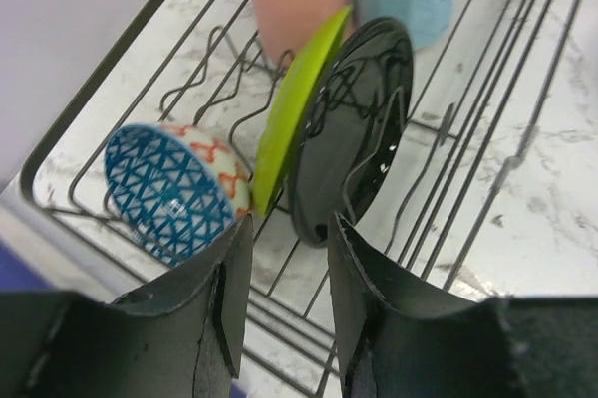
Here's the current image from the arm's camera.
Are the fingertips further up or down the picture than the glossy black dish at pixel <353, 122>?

down

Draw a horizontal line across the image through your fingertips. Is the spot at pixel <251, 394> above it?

no

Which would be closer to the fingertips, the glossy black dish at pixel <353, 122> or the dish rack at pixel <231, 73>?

glossy black dish

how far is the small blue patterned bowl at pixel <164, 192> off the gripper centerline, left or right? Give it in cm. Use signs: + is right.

-10.0

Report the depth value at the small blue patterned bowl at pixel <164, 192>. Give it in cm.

30.9

